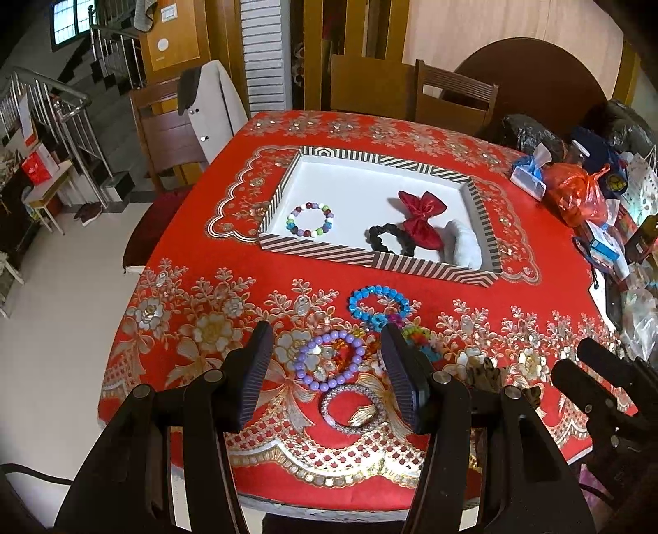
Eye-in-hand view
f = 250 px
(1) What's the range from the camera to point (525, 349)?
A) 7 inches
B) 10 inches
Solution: B)
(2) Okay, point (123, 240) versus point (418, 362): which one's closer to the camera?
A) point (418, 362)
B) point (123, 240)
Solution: A)
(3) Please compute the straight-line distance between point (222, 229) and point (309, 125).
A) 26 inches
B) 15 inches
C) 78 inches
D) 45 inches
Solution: B)
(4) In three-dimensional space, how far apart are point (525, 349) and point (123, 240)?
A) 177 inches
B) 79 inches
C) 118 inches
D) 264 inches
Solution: B)
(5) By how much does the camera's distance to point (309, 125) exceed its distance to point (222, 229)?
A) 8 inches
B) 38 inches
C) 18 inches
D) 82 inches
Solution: A)
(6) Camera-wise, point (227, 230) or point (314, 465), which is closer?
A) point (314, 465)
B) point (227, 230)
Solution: A)
